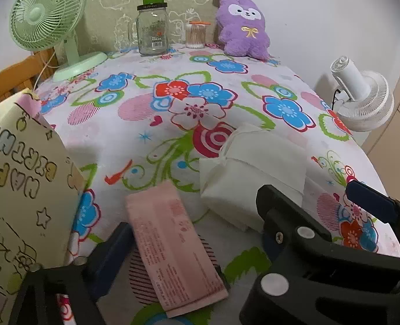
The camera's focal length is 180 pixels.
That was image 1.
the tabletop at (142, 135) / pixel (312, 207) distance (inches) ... 6.9
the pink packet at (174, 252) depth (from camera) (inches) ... 3.8
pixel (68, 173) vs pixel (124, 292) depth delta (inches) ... 0.9
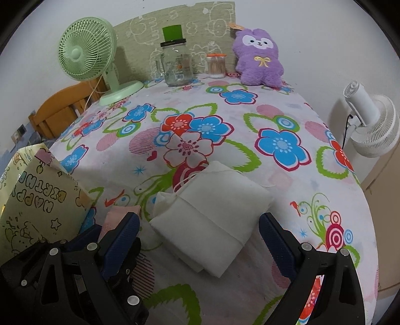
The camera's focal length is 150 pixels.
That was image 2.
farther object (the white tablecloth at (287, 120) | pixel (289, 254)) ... white tablecloth at (287, 120)
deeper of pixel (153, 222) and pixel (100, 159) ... pixel (100, 159)
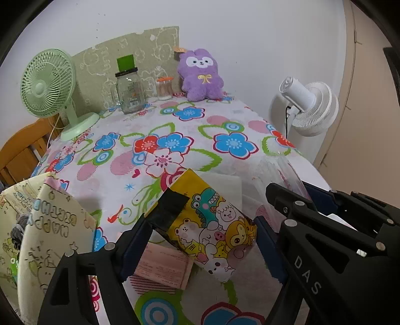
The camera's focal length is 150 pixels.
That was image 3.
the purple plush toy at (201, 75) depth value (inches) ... 15.9
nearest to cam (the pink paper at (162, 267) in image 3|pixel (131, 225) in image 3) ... pink paper at (162, 267) in image 3
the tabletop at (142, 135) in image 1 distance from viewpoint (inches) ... 7.0
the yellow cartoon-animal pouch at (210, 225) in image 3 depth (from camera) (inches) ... 3.9
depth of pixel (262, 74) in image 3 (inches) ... 21.7
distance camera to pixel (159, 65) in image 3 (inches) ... 17.6
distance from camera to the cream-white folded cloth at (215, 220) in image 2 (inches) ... 4.4
